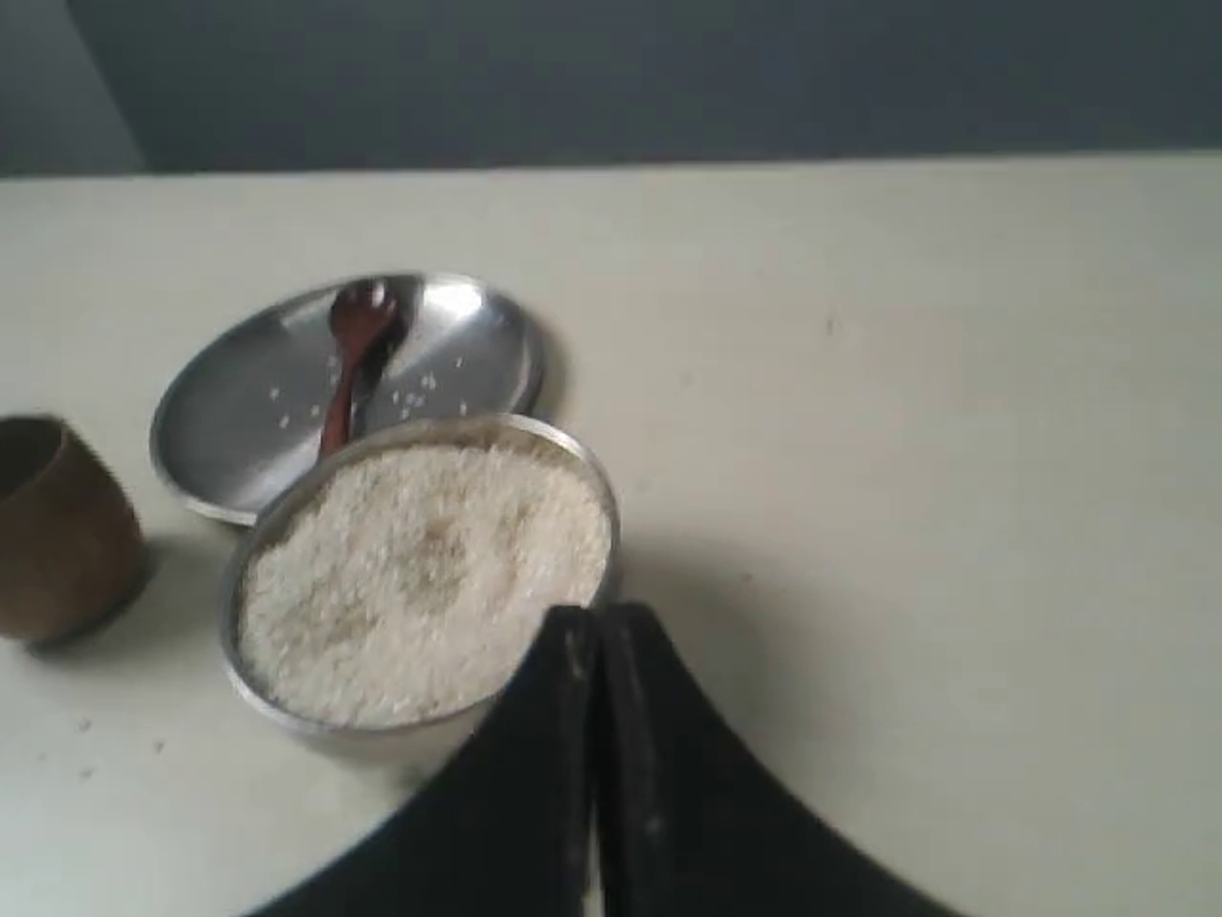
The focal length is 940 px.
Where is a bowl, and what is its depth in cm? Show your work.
Position in the image: (69, 526)
Edge pixels: (71, 430), (71, 633)
Apparent span = 633 - 430 = 203 px
True span ~ 8.4 cm
Depth = focal length * true span / apparent span = 940 * 8.4 / 203 = 38.9 cm
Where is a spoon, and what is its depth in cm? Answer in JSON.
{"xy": [363, 316], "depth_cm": 54.0}
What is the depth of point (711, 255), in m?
0.56
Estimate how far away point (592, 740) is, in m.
0.09
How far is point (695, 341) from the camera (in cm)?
50.1
